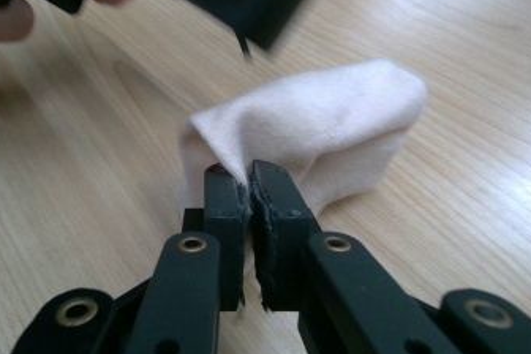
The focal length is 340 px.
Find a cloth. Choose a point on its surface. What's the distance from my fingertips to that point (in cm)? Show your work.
Where the fingertips would meet: pixel (243, 192), depth ≈ 11.2 cm
Cloth: pixel (321, 122), depth ≈ 8.8 cm
Forward = object depth − fingertip depth = 8.8 − 11.2 = -2.4 cm
Right of the fingertips ≈ 1.8 cm
Down from the fingertips ≈ -1.9 cm
Total distance = √(forward² + right² + down²) = √((-2.4)² + 1.8² + (-1.9)²) = 3.6 cm
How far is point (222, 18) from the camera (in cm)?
8.1
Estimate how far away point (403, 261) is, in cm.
12.2
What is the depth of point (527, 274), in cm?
12.1
